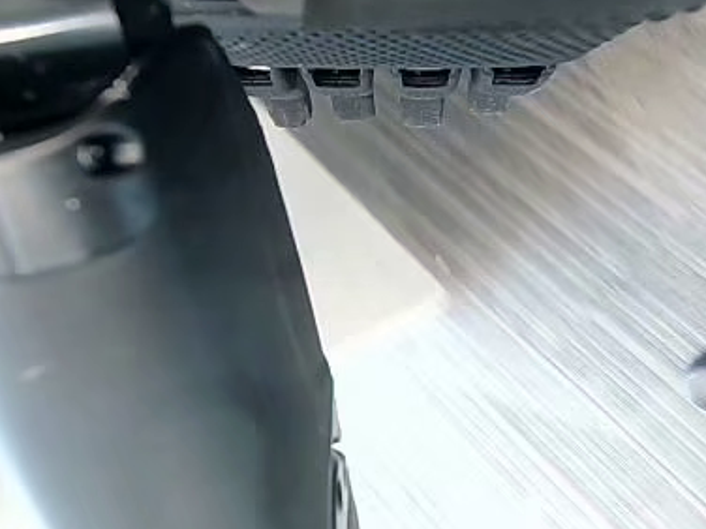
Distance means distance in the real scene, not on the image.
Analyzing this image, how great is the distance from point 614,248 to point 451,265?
20.6 centimetres

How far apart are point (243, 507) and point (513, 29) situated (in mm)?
62

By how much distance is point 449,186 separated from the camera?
71.4 centimetres

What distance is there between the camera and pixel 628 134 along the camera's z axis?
576 mm

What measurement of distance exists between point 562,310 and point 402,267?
19.6 centimetres

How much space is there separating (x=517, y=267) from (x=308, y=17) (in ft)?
2.14

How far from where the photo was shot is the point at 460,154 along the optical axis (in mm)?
693

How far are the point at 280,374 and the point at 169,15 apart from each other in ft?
0.14

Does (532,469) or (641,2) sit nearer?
(641,2)

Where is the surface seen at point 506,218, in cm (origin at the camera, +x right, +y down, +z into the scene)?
(18.5, -5.6, 68.0)

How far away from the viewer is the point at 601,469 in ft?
2.25

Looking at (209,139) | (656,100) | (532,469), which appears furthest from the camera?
(532,469)

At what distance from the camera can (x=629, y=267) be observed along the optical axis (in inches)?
24.01

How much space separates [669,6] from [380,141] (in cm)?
71.0

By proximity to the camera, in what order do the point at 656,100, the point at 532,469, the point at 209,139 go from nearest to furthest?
the point at 209,139, the point at 656,100, the point at 532,469

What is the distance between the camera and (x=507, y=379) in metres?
0.73

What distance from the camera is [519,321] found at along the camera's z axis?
0.70 meters

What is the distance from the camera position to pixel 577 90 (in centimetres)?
59.5

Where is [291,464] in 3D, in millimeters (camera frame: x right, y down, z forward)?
(-7, 23, 67)

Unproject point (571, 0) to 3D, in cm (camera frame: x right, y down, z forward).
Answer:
(2.3, -2.8, 5.8)

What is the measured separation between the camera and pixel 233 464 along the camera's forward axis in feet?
0.20

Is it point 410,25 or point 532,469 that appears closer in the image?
point 410,25
